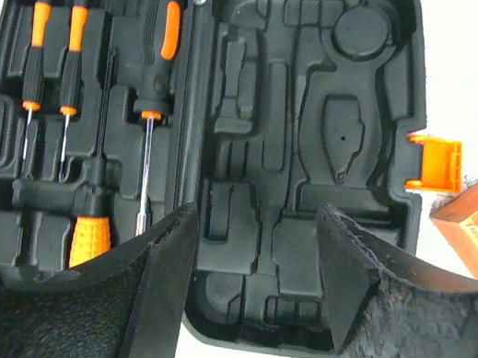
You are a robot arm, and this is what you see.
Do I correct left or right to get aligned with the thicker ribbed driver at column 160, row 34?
left
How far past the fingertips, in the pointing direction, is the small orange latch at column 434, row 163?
around 7.5 cm
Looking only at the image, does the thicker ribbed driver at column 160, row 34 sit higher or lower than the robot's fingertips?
higher
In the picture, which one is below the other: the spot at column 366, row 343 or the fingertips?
the spot at column 366, row 343
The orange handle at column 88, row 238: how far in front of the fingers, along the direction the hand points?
around 3.6 cm
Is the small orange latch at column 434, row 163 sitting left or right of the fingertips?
right
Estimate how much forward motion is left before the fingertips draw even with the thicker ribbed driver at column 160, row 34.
around 14.4 cm
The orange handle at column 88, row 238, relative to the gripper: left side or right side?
left
